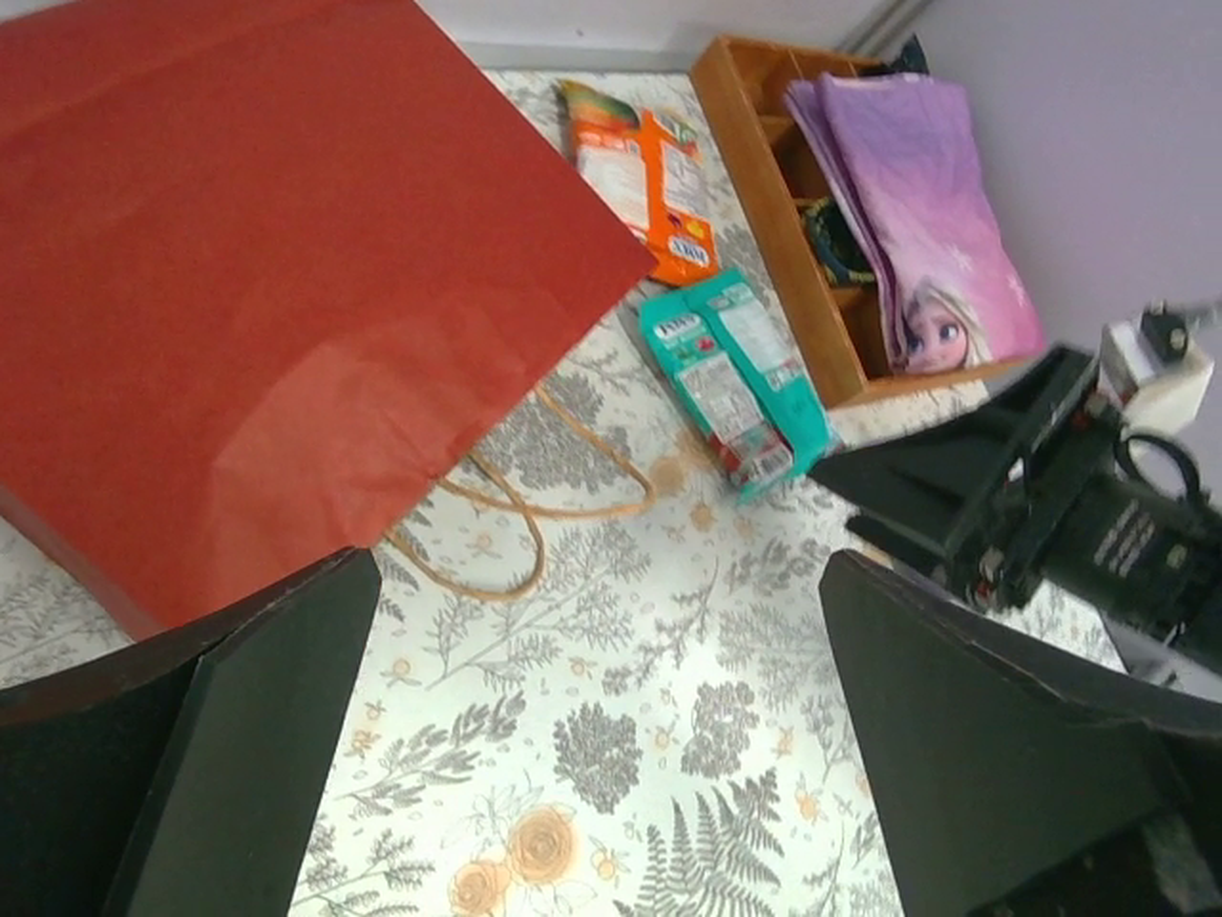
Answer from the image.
Estimate, in the real 3D scene, the distance from the teal packet near x=736, y=377 to the orange packet near x=638, y=153.
[1] 0.107 metres
[2] 0.032 metres
[3] 0.195 metres
[4] 0.058 metres

3

Which is nearest the camera out of the paper bag near x=298, y=256 and the orange packet near x=638, y=153?
[1] the orange packet
[2] the paper bag

2

What's the physical length of the teal packet near x=736, y=377?
[1] 0.170 metres
[2] 0.087 metres

1

Find the depth of the teal packet near x=736, y=377.
[1] 0.270 metres
[2] 0.562 metres

2

